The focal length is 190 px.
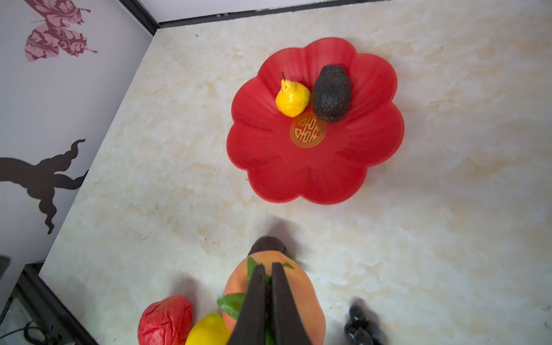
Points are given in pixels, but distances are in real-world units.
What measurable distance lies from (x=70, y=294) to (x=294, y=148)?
553 mm

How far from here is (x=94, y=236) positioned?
43.8 centimetres

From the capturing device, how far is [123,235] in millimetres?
408

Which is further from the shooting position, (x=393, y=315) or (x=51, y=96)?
(x=51, y=96)

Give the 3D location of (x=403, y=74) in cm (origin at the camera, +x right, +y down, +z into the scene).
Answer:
(20.9, -13.2, 30.0)

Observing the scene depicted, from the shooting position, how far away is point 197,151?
40.2 cm

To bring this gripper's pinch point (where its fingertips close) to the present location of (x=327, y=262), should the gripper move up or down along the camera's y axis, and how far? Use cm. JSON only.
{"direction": "down", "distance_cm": 7.2}

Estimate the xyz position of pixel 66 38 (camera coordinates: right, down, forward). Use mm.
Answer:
(-506, -296, 482)

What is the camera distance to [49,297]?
0.426 meters

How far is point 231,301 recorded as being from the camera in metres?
0.095

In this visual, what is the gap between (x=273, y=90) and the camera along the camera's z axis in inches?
13.71

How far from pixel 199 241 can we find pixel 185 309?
0.091 meters

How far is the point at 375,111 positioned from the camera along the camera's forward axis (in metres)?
0.267

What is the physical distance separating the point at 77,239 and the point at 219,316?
42.9 cm

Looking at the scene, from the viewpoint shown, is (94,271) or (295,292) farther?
(94,271)

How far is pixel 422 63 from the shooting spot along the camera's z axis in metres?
0.295

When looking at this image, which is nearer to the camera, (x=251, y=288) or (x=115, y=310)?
(x=251, y=288)

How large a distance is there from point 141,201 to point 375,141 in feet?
1.502

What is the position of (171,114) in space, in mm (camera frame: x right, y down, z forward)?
(-232, -113, 462)

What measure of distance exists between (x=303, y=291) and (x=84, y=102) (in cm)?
72.0

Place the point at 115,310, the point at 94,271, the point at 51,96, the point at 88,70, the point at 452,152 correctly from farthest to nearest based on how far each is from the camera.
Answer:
1. the point at 88,70
2. the point at 51,96
3. the point at 94,271
4. the point at 115,310
5. the point at 452,152

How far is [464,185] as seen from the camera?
9.31 inches

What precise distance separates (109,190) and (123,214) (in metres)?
0.084

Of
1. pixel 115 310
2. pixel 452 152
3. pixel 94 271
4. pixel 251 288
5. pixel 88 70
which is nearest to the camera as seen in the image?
pixel 251 288

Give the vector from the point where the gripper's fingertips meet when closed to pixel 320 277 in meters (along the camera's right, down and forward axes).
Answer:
(0.069, 0.090, 0.166)

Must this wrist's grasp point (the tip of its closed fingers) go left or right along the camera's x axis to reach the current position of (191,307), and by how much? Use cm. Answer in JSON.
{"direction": "left", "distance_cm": 12.0}

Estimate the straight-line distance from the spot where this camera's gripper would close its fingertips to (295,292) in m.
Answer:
0.014
